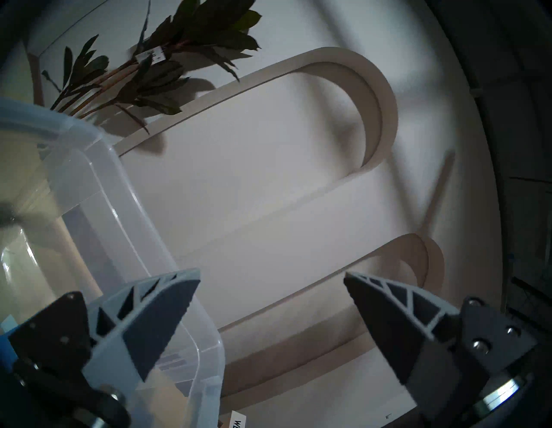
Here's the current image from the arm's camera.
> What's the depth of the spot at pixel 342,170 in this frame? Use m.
Estimated at 1.430 m.
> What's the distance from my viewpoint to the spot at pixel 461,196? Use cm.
Looks like 136.4 cm.
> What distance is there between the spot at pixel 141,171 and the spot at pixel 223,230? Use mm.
It's about 659 mm.
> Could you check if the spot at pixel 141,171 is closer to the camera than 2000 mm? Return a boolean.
True
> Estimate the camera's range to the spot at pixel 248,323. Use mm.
I'd estimate 1537 mm.
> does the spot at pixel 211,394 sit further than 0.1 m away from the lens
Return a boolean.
True
